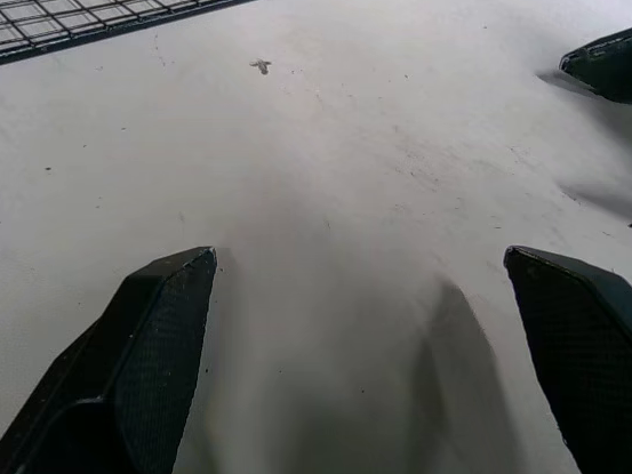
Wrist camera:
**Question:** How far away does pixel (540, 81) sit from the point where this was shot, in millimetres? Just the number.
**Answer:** 186

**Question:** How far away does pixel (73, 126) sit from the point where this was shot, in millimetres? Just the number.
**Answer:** 124

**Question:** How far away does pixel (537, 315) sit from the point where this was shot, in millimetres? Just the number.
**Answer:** 86

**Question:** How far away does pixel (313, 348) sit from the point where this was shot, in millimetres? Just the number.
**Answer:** 98

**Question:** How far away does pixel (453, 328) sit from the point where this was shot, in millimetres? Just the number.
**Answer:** 106

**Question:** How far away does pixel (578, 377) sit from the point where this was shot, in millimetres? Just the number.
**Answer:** 72

